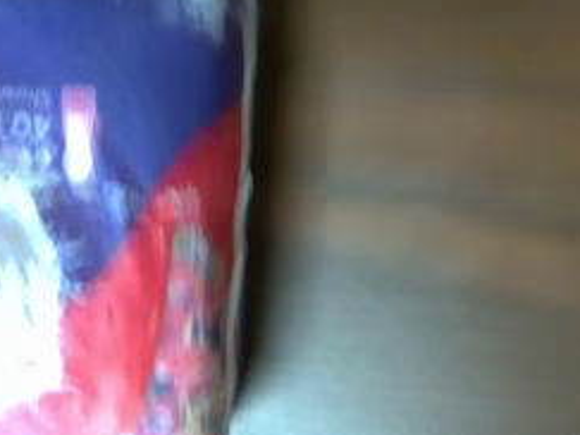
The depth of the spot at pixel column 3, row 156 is 14.3cm.
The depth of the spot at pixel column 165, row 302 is 14.7cm.
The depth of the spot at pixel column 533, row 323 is 19.1cm.
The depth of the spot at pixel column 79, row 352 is 14.7cm.
